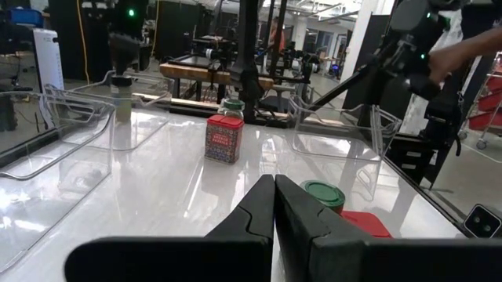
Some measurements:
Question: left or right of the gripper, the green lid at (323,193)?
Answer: Right.

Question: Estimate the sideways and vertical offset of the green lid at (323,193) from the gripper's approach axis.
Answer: Right: 0.056m, down: 0.070m.

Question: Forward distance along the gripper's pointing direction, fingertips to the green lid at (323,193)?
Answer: About 0.112m.

